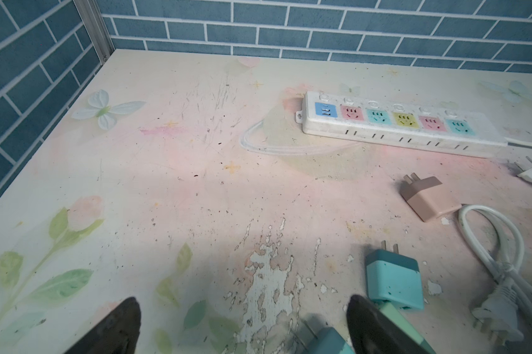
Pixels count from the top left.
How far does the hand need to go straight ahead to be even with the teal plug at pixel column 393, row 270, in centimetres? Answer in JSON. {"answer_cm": 8.2}
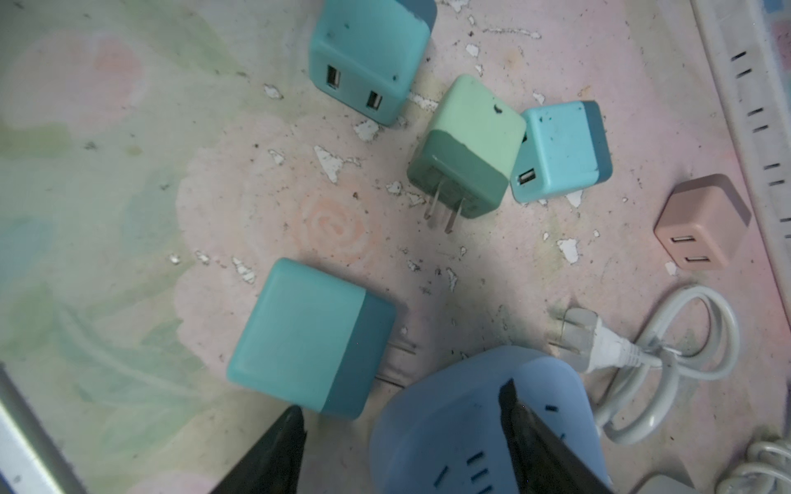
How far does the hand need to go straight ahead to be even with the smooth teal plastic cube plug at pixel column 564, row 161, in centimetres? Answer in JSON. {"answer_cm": 7.5}
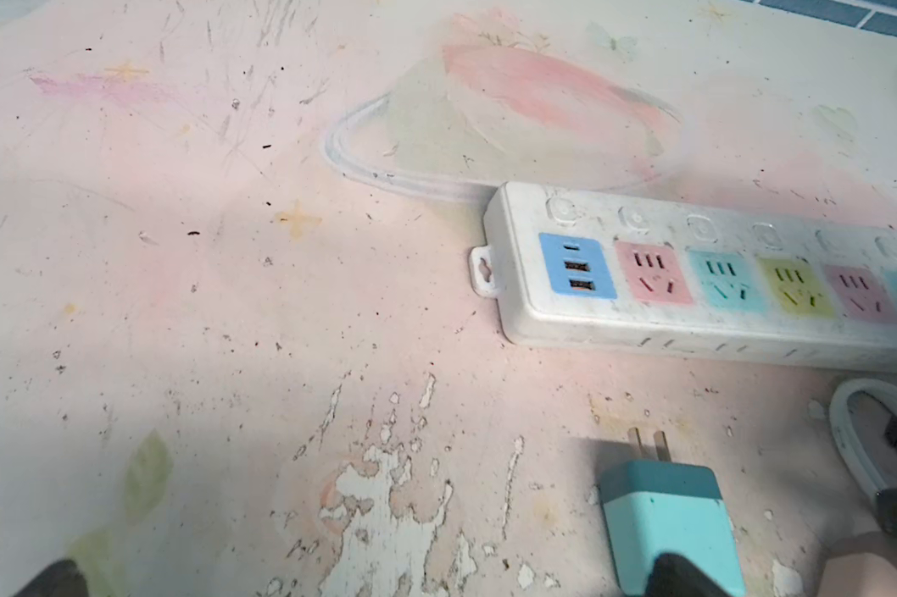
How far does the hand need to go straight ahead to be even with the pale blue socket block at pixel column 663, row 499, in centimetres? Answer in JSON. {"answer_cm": 9.7}
